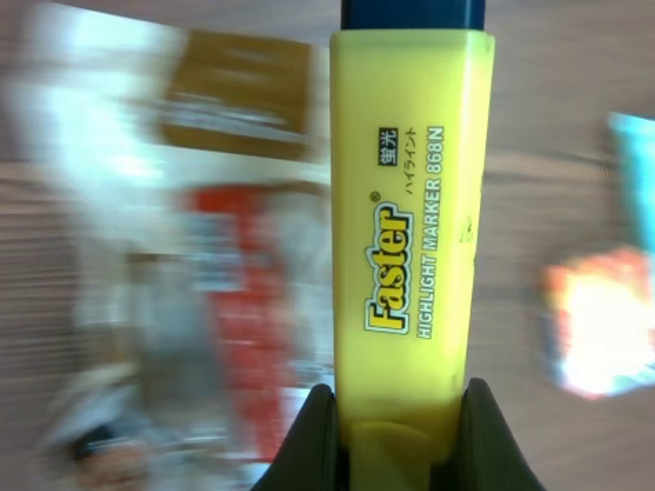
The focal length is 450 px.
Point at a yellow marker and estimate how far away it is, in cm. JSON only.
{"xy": [408, 73], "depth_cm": 6.1}
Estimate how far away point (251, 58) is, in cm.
19.4
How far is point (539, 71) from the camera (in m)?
0.23
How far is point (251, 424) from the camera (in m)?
0.20
